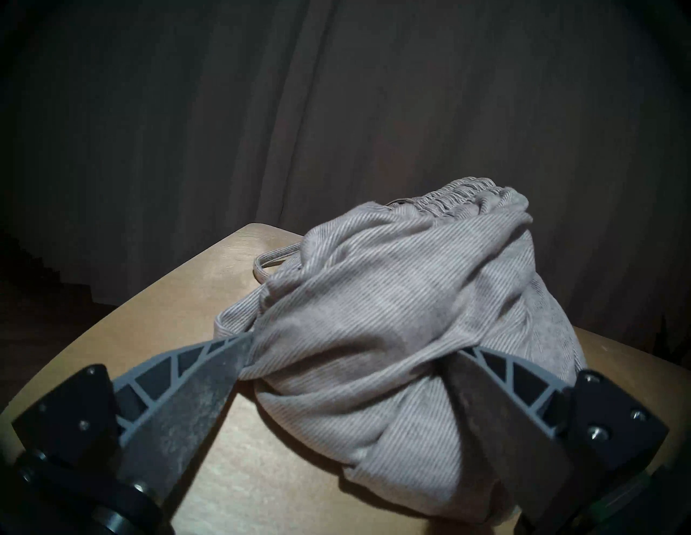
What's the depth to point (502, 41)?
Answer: 25.0 in
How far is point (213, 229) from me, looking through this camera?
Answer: 34.7 in
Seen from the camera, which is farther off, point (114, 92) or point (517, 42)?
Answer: point (114, 92)
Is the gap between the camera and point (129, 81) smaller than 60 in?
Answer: yes
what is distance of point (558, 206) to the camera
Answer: 30.6 in
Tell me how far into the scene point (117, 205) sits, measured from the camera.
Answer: 33.7 in
